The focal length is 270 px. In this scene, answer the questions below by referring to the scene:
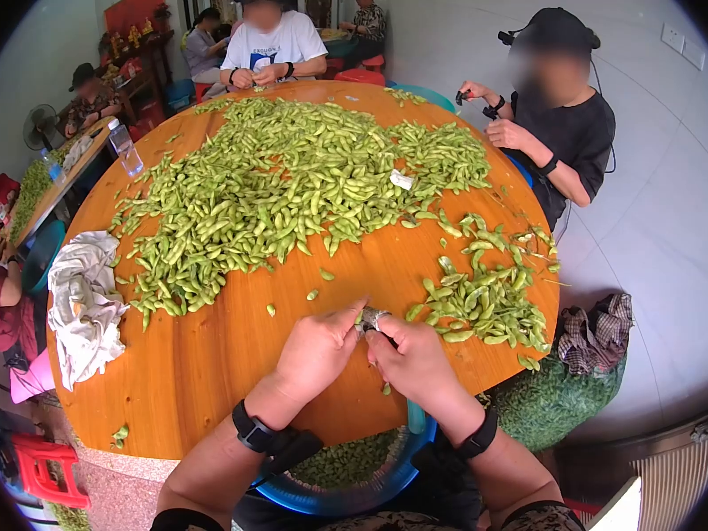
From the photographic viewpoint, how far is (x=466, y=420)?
0.727ft

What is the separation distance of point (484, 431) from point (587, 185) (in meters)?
0.736

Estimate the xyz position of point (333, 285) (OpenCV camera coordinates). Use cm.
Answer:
(-3.1, 3.0, 40.1)

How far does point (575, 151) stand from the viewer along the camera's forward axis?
533mm

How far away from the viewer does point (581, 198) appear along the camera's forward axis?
1.865 feet

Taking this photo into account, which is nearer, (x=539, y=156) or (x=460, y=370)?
(x=460, y=370)

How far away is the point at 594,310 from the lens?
694 millimetres

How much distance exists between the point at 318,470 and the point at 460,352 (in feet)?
1.292

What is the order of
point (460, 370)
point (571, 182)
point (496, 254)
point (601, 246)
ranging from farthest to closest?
point (601, 246)
point (571, 182)
point (496, 254)
point (460, 370)

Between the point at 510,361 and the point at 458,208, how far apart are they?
305 millimetres

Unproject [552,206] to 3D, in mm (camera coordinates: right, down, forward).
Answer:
(667, -198, 719)

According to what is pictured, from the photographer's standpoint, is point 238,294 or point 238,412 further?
point 238,294

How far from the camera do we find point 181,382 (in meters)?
0.300

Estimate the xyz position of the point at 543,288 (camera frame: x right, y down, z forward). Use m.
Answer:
(0.351, 0.043, 0.416)

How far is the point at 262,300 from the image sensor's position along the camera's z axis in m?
0.383

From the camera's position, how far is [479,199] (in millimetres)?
522

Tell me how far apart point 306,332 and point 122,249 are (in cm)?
46.5

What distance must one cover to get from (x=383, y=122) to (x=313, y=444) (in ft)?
2.496

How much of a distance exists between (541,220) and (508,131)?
253 millimetres

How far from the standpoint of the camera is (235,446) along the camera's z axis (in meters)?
0.218

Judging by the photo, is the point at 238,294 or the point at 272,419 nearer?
the point at 272,419

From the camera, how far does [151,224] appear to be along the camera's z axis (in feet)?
1.496

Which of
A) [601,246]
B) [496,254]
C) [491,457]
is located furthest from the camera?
[601,246]
